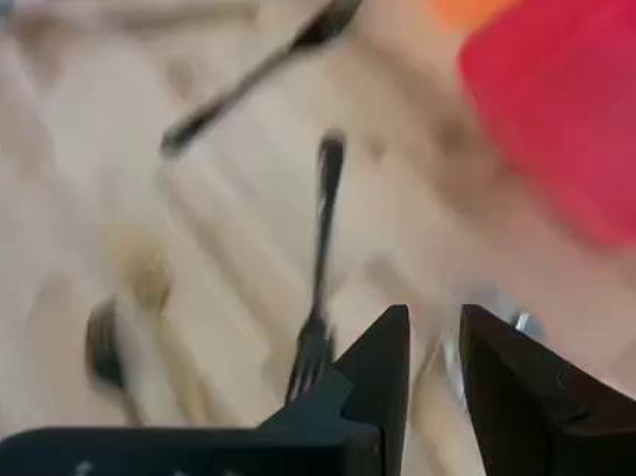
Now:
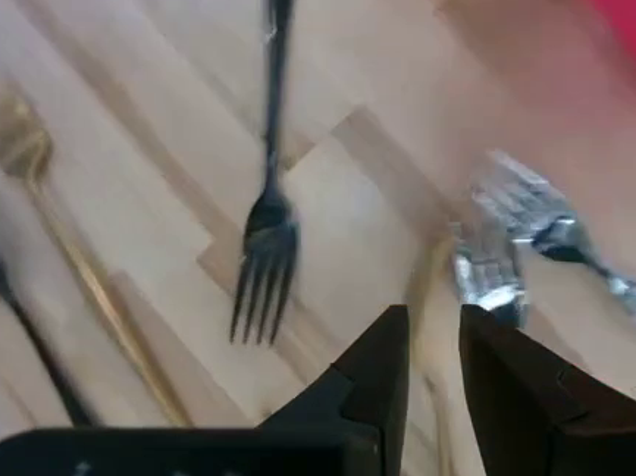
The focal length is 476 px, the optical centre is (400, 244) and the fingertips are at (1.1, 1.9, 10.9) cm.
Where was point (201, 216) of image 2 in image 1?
[268, 332]
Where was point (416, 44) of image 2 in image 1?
[418, 211]
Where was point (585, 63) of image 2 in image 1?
[531, 220]
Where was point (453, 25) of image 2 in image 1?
[442, 198]
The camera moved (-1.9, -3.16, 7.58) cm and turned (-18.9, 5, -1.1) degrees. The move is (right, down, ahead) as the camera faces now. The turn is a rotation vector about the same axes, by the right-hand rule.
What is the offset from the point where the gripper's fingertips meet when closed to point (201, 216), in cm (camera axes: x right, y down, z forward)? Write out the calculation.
Same point in image 1: (268, 332)
Lens distortion: small
Corrected for the turn = (268, 332) rotated by (18.9, -5, 1.1) degrees = (222, 171)
Disparity in y = 171 - 216 = -45 px
Pixels from centre = 171 - 244 = -73 px
Depth = (focal length * move down - pixels from centre * move ahead) / disparity = (476 * (-3.16) - (-73) * 7.58) / (-45) = (-1504.16 - (-553.34)) / (-45) = -950.82 / (-45) = 21.1 cm
Right of the camera = (x - centre x) * depth / focal length = (201 - 400) * 21.1 / 476 = -8.8 cm
Down from the camera = (y - centre y) * depth / focal length = (216 - 244) * 21.1 / 476 = -1.2 cm
Offset = (right, down, depth) - fingertips = (-8.8, -1.2, 21.1) - (1.1, 1.9, 10.9) = (-9.9, -3.1, 10.2) cm
Would closing now pinch that exact spot? no
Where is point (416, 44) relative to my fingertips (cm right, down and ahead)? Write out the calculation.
Same point in image 1: (418, 211)
Lens distortion: small
Corrected for the turn = (418, 211) rotated by (18.9, -5, 1.1) degrees = (378, 43)
Disparity in x = 378 - 416 = -38 px
Pixels from centre = 378 - 400 = -22 px
Depth = (focal length * move right - pixels from centre * move ahead) / disparity = (476 * (-1.9) - (-22) * 7.58) / (-38) = (-904.4 - (-166.76)) / (-38) = -737.64 / (-38) = 19.4 cm
Right of the camera = (x - centre x) * depth / focal length = (416 - 400) * 19.4 / 476 = 0.7 cm
Down from the camera = (y - centre y) * depth / focal length = (44 - 244) * 19.4 / 476 = -8.2 cm
Offset = (right, down, depth) - fingertips = (0.7, -8.2, 19.4) - (1.1, 1.9, 10.9) = (-0.4, -10.1, 8.5) cm
Would closing now pinch that exact spot? no
